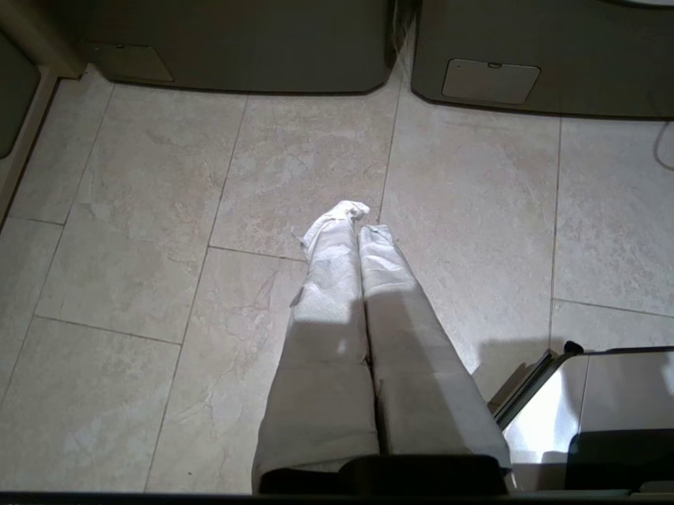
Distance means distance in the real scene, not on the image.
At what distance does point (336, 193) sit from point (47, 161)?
71.8 centimetres

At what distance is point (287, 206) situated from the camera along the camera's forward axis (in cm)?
99.3

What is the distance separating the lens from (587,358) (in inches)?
23.44

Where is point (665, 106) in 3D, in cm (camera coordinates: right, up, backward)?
(64.4, 28.6, -92.4)

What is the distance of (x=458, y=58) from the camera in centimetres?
87.9

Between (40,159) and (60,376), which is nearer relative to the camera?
(60,376)

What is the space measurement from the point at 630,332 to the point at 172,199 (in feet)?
3.17

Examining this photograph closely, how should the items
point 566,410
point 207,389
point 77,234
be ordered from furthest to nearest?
point 77,234 > point 207,389 > point 566,410

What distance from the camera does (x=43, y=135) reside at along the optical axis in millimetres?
1097

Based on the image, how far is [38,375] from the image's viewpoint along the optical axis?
0.92 metres

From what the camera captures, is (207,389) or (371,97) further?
(371,97)

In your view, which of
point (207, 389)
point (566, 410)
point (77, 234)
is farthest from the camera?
point (77, 234)

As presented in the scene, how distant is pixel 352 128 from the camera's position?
1.04 metres

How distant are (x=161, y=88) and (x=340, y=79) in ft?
1.52

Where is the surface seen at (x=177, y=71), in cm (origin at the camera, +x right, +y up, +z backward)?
(-36.8, 41.5, -102.7)

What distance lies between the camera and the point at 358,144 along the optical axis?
102.6 centimetres

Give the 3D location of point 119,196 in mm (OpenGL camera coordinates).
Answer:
(-506, 130, -1032)

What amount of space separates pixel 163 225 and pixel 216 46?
396 millimetres

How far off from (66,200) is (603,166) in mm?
1190

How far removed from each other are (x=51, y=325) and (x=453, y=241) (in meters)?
0.87

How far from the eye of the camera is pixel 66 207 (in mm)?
1033

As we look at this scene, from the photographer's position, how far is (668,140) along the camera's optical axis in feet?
3.16

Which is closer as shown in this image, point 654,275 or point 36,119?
point 654,275
